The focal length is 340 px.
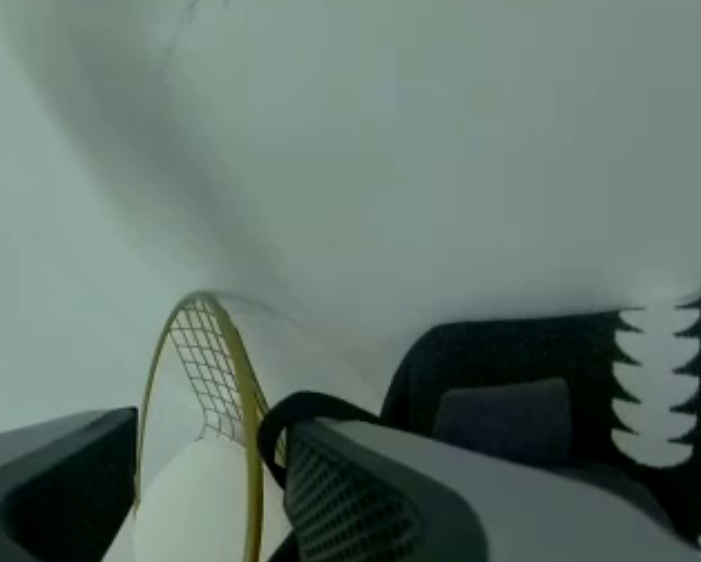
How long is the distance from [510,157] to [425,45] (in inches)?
2.71

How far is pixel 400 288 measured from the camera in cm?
26.7

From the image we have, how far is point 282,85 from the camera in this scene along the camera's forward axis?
0.183m

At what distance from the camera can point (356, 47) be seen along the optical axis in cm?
15.7

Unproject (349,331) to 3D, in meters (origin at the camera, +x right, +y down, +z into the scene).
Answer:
(0.000, 0.047, 0.328)

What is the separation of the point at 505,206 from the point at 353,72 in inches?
4.30

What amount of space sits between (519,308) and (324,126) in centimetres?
16.9

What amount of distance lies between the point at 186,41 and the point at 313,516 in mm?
260

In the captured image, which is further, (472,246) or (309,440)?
(472,246)

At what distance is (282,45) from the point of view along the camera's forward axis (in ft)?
0.541

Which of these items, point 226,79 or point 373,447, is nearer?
point 373,447

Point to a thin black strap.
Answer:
(291, 418)

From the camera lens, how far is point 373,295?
283 mm

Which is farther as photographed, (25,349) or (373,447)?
(25,349)

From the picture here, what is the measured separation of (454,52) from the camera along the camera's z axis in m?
0.147

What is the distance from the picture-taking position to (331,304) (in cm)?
31.0

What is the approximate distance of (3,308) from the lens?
0.457m

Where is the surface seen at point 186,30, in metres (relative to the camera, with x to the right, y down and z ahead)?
(-0.093, -0.166, 0.167)
